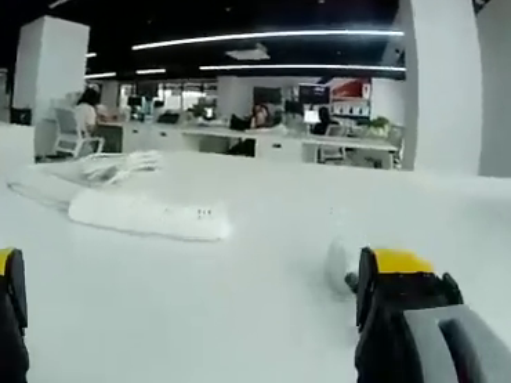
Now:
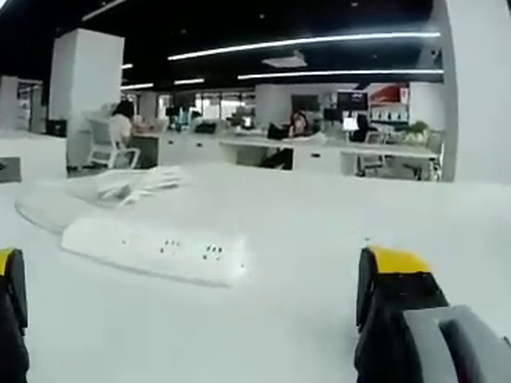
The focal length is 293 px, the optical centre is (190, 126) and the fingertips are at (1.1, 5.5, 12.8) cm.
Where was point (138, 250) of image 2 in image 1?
[139, 217]
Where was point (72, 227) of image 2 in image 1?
[75, 201]
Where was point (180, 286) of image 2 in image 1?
[175, 247]
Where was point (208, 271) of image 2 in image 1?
[201, 230]
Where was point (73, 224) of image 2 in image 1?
[75, 199]
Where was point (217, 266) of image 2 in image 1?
[209, 225]
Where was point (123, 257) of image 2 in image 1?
[125, 223]
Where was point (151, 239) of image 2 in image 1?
[151, 206]
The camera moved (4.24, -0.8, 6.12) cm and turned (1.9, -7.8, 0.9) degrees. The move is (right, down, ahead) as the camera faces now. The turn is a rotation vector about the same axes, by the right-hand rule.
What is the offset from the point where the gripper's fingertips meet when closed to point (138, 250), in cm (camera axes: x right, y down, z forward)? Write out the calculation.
Same point in image 1: (139, 217)
Lens distortion: noticeable, but triangulation still works here
Corrected for the turn = (139, 217) rotated by (-1.9, 7.8, -0.9) degrees = (181, 227)
Parallax in x = 181 - 138 = 43 px
Pixels from centre = 181 - 190 = -9 px
Depth = (focal length × move right - pixels from centre × move ahead) / parallax = (293 × 4.24 - (-9) × 6.12) / 43 = (1242.32 - (-55.08)) / 43 = 1297.4 / 43 = 30.2 cm
Right of the camera ≈ -5.7 cm
Down from the camera ≈ 13.8 cm
From the fingertips = (right, down, depth) - fingertips = (-5.7, 13.8, 30.2) - (1.1, 5.5, 12.8) = (-6.8, 8.3, 17.4) cm
Between the fingers? no
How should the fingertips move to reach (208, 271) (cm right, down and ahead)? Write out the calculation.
Same point in image 1: (201, 230)
Lens distortion: noticeable, but triangulation still works here
Corrected for the turn = (201, 230) rotated by (-1.9, 7.8, -0.9) degrees = (244, 242)
Parallax in x = 244 - 208 = 36 px
Pixels from centre = 244 - 190 = 54 px
Depth = (focal length × move right - pixels from centre × move ahead) / parallax = (293 × 4.24 - 54 × 6.12) / 36 = (1242.32 - 330.48) / 36 = 911.84 / 36 = 25.3 cm
Right of the camera ≈ 1.7 cm
Down from the camera ≈ 13.7 cm
From the fingertips = (right, down, depth) - fingertips = (1.7, 13.7, 25.3) - (1.1, 5.5, 12.8) = (0.6, 8.2, 12.5) cm
Between the fingers? no
